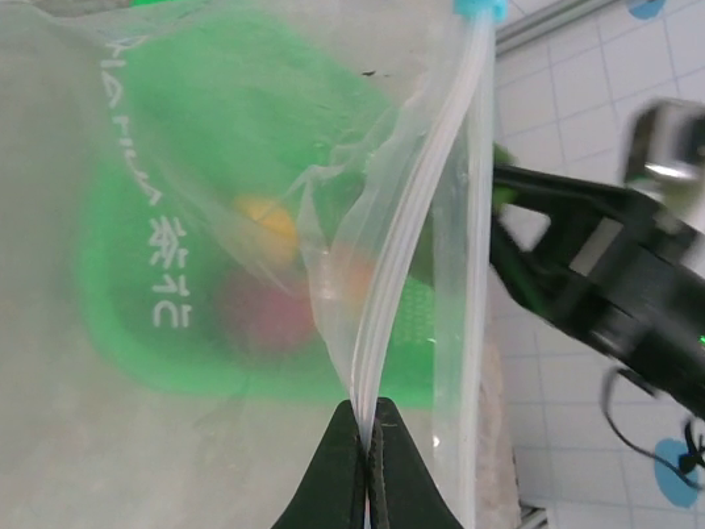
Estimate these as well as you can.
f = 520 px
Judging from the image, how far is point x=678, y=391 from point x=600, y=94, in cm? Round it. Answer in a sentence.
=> Between point x=678, y=391 and point x=600, y=94, the distance is 64 cm.
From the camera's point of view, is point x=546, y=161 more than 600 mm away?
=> yes
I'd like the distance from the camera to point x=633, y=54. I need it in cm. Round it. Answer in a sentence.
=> From where the picture was taken, point x=633, y=54 is about 72 cm away.
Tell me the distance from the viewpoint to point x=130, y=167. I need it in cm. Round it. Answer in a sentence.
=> From the viewpoint of this photo, point x=130, y=167 is 33 cm away.
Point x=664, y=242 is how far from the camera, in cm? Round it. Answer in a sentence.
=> Point x=664, y=242 has a depth from the camera of 21 cm.
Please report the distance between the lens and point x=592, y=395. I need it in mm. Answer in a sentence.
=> From where the picture was taken, point x=592, y=395 is about 729 mm away.
